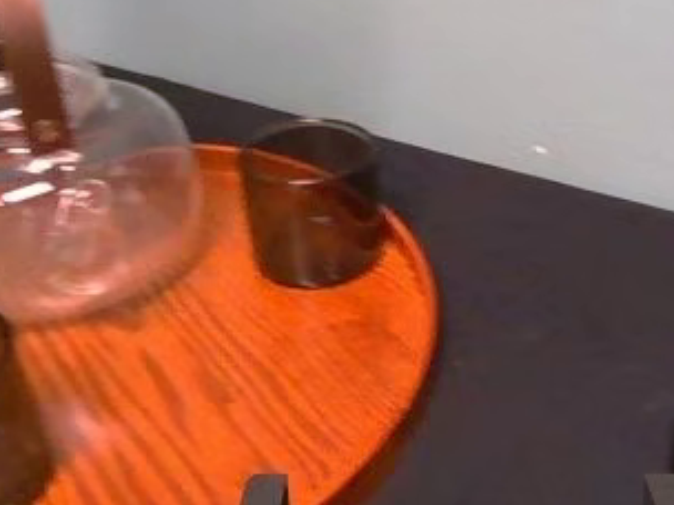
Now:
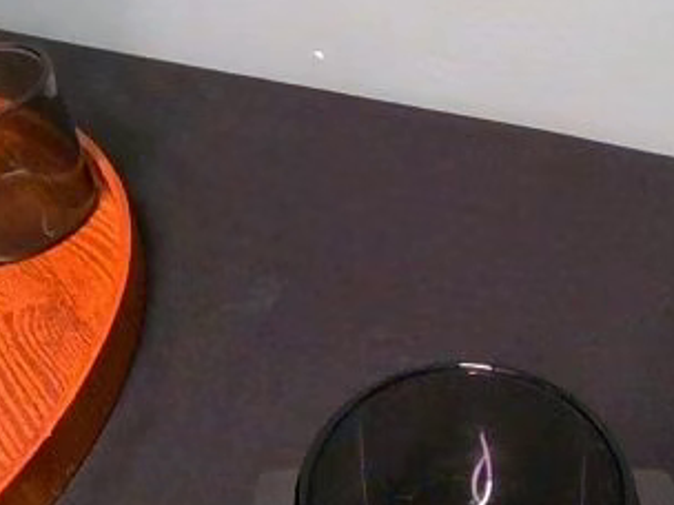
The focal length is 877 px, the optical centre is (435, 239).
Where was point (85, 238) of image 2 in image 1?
[382, 275]
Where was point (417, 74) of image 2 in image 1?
[629, 172]
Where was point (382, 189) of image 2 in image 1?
[609, 260]
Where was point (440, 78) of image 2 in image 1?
[647, 177]
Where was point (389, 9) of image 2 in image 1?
[613, 119]
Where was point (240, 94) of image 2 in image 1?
[476, 175]
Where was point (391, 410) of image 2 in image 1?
out of view
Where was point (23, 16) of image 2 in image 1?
[282, 96]
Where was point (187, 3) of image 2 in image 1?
[434, 98]
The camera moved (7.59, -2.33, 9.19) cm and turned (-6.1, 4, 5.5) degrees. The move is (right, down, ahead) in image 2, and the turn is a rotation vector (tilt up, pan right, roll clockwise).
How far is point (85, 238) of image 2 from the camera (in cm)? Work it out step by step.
Match in image 1: (382, 275)
Lens distortion: small
Without the rotation = (382, 275) rotated by (6.1, -4, -5.5) degrees = (319, 189)
Shift in x = 319 - 85 = 234 px
Pixels from centre = 319 - 435 = -116 px
Depth = (focal length * move right - pixels from centre * move ahead) / shift = (877 * 7.59 - (-116) * 9.19) / 234 = (6656.43 - (-1066.04)) / 234 = 7722.47 / 234 = 33.0 cm
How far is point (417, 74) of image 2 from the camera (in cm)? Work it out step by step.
Match in image 1: (629, 172)
Lens distortion: small
Without the rotation = (629, 172) rotated by (6.1, -4, -5.5) degrees = (556, 63)
Shift in x = 556 - 417 = 139 px
Pixels from centre = 556 - 435 = 121 px
Depth = (focal length * move right - pixels from centre * move ahead) / shift = (877 * 7.59 - 121 * 9.19) / 139 = (6656.43 - 1111.99) / 139 = 5544.44 / 139 = 39.9 cm
